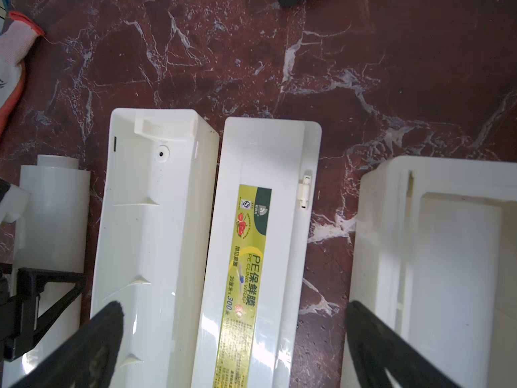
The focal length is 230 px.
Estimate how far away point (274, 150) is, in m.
0.20
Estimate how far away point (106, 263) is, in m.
0.23
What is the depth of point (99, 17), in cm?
30.8
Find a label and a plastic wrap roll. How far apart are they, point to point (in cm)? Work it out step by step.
Label: at (241, 292), depth ≈ 20.3 cm
Plastic wrap roll: at (51, 225), depth ≈ 24.7 cm
Difference in the image plane ≈ 21.2 cm
Depth difference = 24.7 - 20.3 = 4.4 cm
Total distance = √(difference in the image plane² + depth difference²) = √(21.2² + 4.4²) = 21.7 cm
